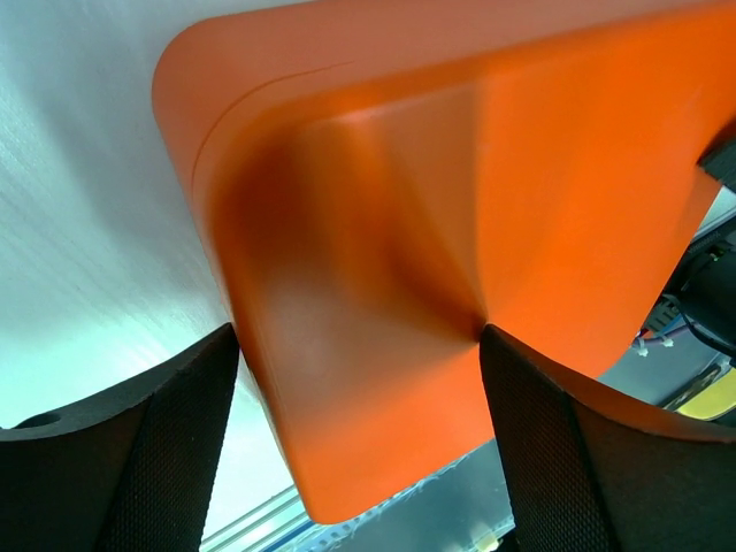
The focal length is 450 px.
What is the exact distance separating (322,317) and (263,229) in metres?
0.029

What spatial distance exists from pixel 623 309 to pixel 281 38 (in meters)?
0.167

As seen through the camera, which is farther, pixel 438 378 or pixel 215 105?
pixel 438 378

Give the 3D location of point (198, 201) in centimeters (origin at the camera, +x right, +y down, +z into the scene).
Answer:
(-3.1, -1.4, 8.2)

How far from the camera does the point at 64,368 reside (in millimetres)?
154

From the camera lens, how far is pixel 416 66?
0.084 meters

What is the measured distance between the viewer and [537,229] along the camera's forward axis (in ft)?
0.403

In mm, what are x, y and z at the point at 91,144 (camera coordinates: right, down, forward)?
(-73, -35, 117)

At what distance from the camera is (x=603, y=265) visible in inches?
6.06

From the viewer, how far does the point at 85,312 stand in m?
0.145

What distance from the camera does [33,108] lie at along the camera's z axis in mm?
106

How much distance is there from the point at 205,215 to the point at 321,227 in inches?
0.84

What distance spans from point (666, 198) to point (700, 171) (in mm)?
16

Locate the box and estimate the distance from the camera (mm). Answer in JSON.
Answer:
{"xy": [437, 207], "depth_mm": 100}

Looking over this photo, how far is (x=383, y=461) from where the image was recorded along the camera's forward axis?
16.2 centimetres

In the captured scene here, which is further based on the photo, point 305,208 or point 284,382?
point 284,382

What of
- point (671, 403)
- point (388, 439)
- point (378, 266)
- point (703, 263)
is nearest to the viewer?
point (378, 266)

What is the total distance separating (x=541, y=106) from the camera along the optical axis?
9.6 cm
